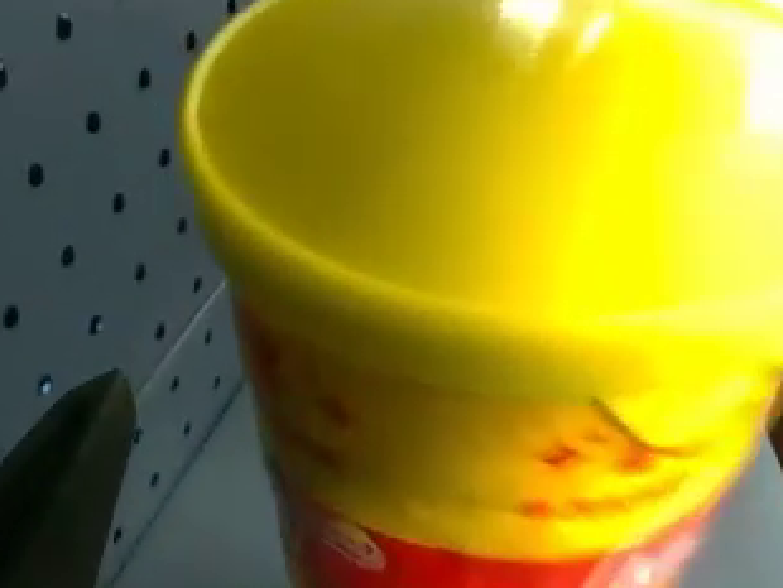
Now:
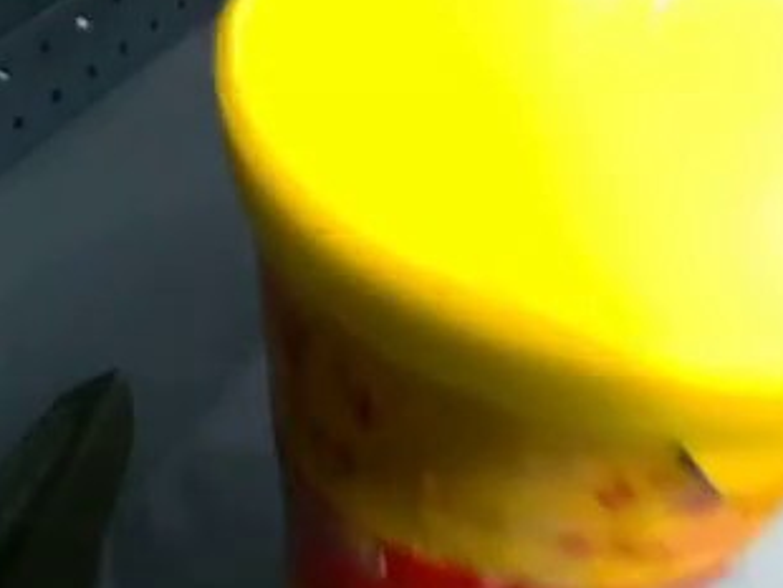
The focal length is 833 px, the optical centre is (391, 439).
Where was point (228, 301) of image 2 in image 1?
hidden
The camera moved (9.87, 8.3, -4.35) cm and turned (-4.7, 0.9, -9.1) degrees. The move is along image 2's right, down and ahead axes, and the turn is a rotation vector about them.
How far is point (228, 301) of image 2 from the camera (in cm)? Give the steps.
Match in image 1: hidden, so can't triangulate
Depth by eye ≈ 33.3 cm
